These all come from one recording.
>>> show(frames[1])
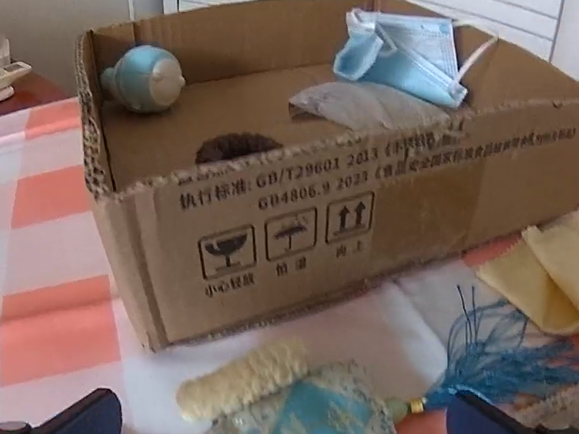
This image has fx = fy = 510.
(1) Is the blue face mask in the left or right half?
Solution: right
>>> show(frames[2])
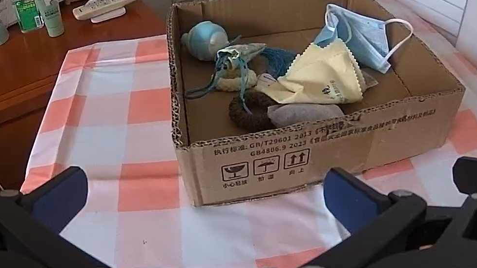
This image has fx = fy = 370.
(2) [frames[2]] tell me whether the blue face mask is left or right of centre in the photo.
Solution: right
